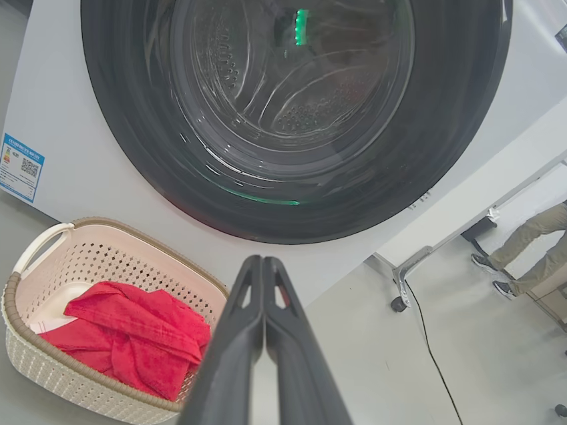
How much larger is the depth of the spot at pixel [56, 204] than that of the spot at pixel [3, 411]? Approx. 11.2 centimeters.
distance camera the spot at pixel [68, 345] Approx. 35.9 centimeters.
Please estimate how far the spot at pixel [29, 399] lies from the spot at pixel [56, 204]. Approx. 25.9 centimeters.
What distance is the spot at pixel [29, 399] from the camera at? Approx. 36.8 centimeters.
